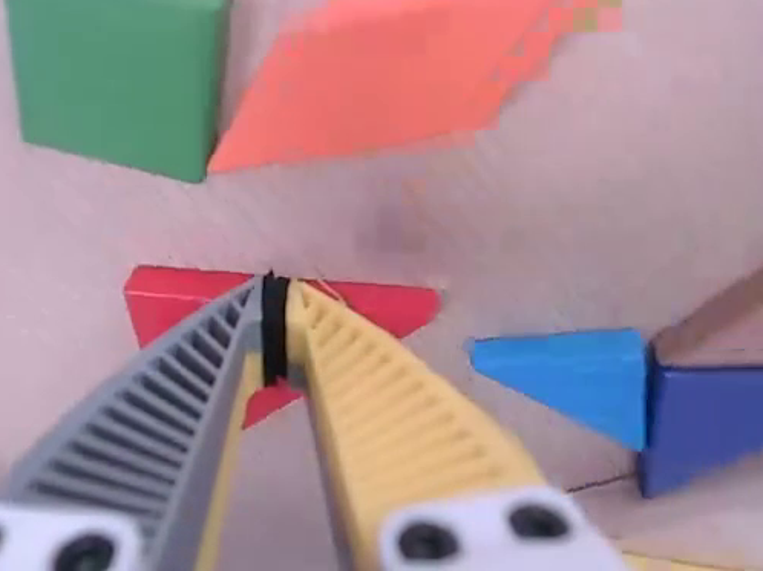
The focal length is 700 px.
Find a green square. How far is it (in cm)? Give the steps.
Location: (115, 58)
Edges: (9, 33), (222, 85)
Span in pixels = √((222 - 9)² + (85 - 33)²) = 219 px
Actual span ≈ 3.5 cm
Depth = focal length · actual span / span in pixels = 700 · 3.5 / 219 = 11.2 cm
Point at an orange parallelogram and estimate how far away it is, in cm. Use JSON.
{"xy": [405, 52], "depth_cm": 11.0}
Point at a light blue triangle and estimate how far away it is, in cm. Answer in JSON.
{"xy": [566, 377], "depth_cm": 14.2}
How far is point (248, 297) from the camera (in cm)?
11.7
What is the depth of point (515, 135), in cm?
11.5
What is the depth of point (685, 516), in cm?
16.4
